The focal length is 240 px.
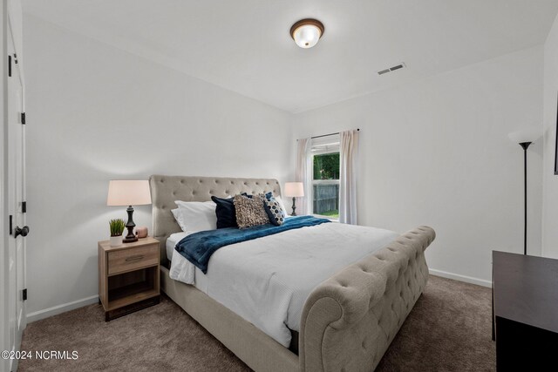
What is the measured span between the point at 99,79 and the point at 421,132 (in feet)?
12.7

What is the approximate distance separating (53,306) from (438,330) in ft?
11.1

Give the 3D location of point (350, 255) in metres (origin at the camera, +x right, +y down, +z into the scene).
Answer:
(0.51, 0.50, 1.69)

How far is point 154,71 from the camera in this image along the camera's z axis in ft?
9.27

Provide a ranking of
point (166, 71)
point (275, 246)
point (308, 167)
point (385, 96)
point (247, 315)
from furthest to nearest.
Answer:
point (308, 167) > point (385, 96) > point (166, 71) > point (275, 246) > point (247, 315)

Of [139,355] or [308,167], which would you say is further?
[308,167]

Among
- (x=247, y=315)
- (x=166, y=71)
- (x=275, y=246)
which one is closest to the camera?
(x=247, y=315)

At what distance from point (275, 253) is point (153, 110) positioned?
2.29 m

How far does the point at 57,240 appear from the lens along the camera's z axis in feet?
7.16

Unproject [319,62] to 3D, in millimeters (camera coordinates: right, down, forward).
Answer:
(489, -1493, 2854)

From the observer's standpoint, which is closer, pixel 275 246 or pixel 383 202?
pixel 275 246

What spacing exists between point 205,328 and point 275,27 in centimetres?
268

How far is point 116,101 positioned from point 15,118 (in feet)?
3.78

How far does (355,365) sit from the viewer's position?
3.89ft

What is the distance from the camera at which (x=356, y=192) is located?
3.77m

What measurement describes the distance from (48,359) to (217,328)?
116 cm

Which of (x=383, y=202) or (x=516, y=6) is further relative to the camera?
(x=383, y=202)

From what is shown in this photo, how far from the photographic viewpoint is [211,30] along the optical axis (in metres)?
2.26

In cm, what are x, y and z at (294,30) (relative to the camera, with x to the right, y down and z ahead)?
(14, -145, 221)

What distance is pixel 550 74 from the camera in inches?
88.4

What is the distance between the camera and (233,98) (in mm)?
3705

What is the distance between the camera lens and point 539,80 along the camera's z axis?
8.16ft

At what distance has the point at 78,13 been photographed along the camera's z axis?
2068 millimetres
